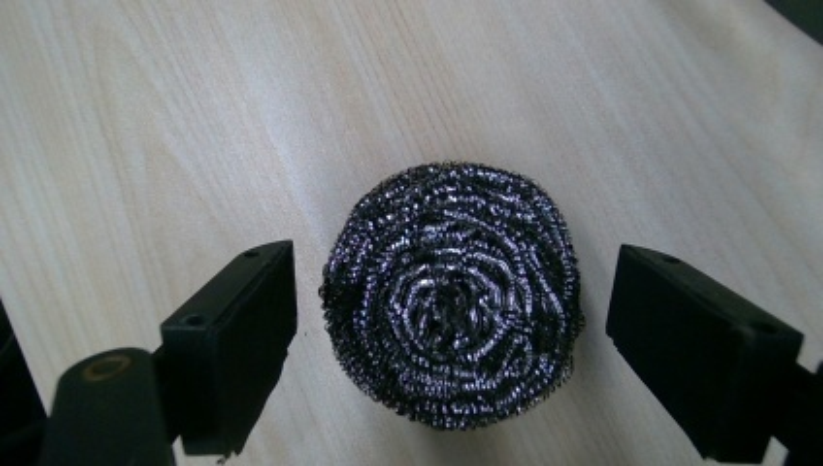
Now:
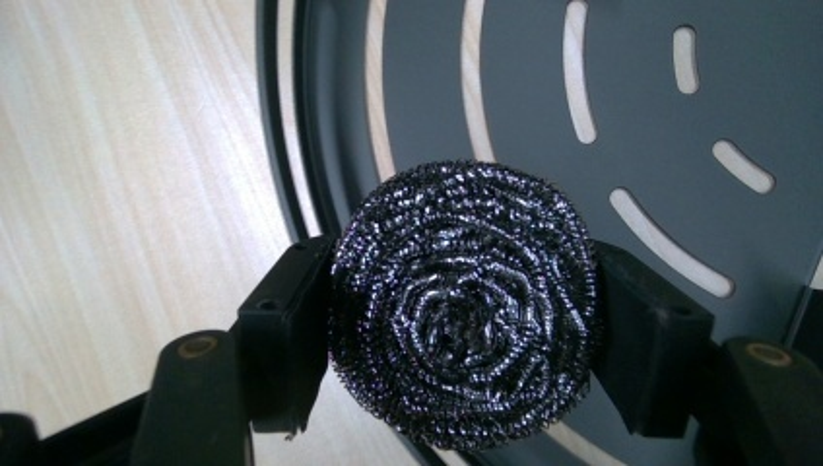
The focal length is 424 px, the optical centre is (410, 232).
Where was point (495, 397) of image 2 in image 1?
moved
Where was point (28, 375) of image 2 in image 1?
[99, 34]
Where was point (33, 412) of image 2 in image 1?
[109, 88]
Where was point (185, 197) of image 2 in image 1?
out of view
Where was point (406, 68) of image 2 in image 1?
out of view
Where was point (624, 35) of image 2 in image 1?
out of view
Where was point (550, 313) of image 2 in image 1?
moved
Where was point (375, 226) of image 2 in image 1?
moved
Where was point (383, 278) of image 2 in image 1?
moved
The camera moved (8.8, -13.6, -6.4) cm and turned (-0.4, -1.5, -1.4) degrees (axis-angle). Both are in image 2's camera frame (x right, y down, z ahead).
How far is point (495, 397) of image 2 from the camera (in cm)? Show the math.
In image 1: it moved, so can't triangulate
Depth ≈ 7.0 cm
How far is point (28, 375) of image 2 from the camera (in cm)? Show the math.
In image 1: (99, 34)
Lens distortion: small
With the camera's turn undone = (99, 34) rotated by (0.4, 1.5, 1.4) degrees = (120, 27)
Parallax in y = 27 − 375 = -348 px
Pixels from centre = 27 − 232 = -205 px
Depth = (focal length × move down − pixels from centre × move ahead) ÷ parallax = (424 × (-13.6) − (-205) × (-6.4)) ÷ (-348) = (-5766.4 − 1312) ÷ (-348) = -7078.4 ÷ (-348) = 20.3 cm
